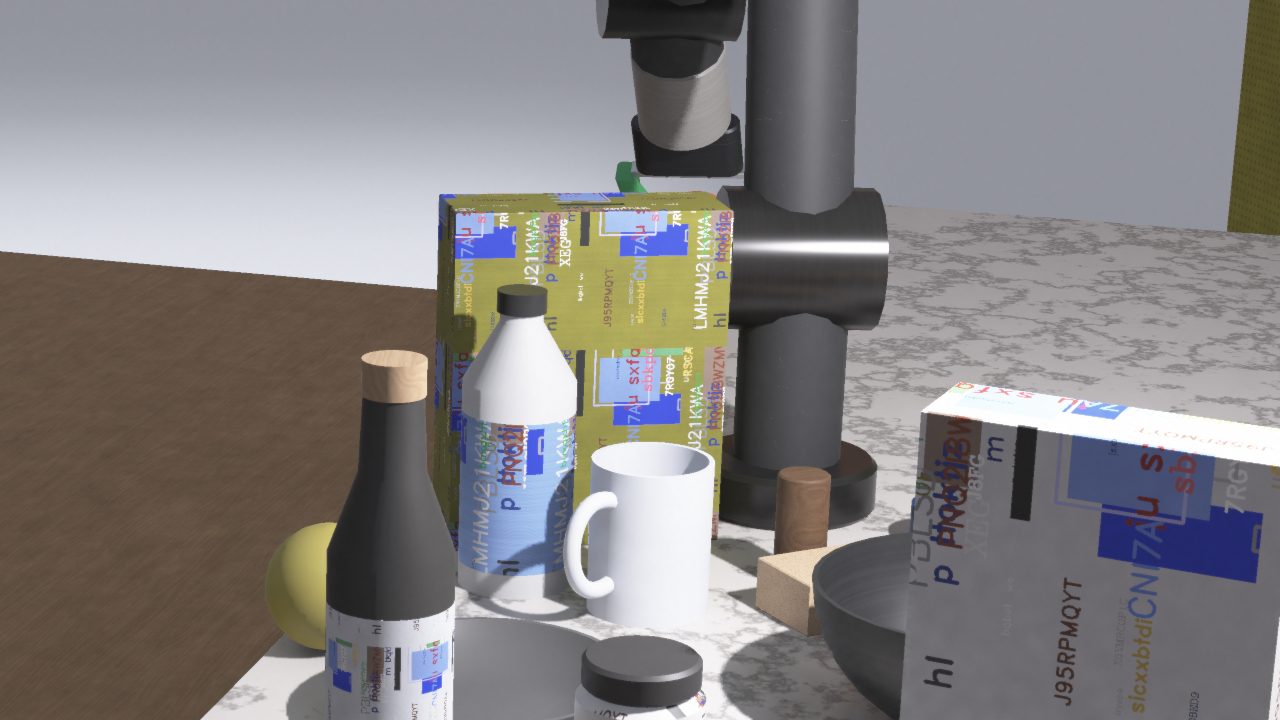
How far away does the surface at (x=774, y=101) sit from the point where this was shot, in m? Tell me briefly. The camera depth at the surface at (x=774, y=101) is 1.7 m.
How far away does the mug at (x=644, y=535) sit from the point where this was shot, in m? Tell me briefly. The camera depth at the mug at (x=644, y=535) is 1.5 m.
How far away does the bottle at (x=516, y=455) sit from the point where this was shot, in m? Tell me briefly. The camera depth at the bottle at (x=516, y=455) is 1.5 m.
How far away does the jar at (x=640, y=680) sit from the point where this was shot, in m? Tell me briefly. The camera depth at the jar at (x=640, y=680) is 1.2 m.
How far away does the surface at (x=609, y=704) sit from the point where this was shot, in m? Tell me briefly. The camera depth at the surface at (x=609, y=704) is 1.2 m.
